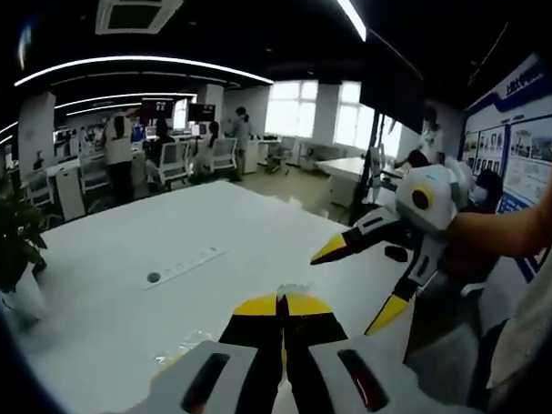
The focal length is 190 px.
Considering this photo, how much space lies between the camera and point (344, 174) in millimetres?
2087

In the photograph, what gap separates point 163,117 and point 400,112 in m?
3.31

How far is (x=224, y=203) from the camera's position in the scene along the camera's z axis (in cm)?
91.1

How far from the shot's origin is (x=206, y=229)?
67.7 centimetres

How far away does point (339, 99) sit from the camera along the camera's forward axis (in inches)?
165.96

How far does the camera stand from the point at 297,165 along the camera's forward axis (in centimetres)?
507.4

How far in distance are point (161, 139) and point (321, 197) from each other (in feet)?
9.10

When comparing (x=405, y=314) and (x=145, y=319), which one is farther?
(x=405, y=314)

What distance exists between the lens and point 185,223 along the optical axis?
69.6 centimetres

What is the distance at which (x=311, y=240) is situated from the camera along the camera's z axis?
67.6 centimetres

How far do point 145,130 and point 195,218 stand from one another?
288.6cm

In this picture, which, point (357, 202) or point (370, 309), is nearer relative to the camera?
point (370, 309)

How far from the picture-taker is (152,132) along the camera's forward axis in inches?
101.04

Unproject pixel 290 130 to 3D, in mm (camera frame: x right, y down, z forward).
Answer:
(407, -2182, 5202)

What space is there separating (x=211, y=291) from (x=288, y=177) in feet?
13.52

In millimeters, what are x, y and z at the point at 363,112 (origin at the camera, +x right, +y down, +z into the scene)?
(2147, -2339, 4002)

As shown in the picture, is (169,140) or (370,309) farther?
(169,140)

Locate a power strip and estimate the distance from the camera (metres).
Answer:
[183, 266], 0.482 metres
